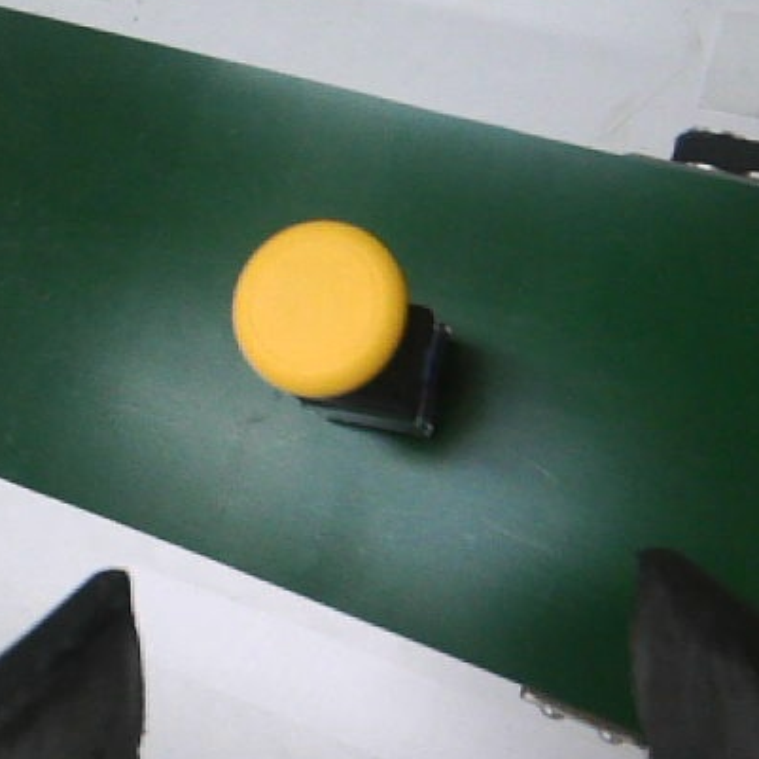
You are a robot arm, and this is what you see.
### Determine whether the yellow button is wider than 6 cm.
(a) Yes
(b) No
b

